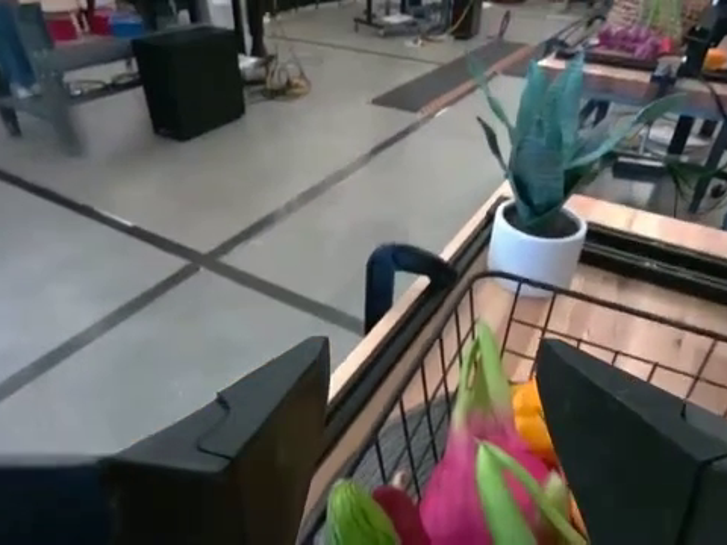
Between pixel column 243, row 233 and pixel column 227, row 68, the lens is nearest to pixel column 243, row 233.
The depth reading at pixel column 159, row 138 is 3.05 meters.
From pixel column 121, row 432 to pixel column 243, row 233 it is 1.02 meters.
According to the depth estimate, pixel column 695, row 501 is 0.06 meters from the camera.
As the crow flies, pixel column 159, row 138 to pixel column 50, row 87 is 0.59 meters.
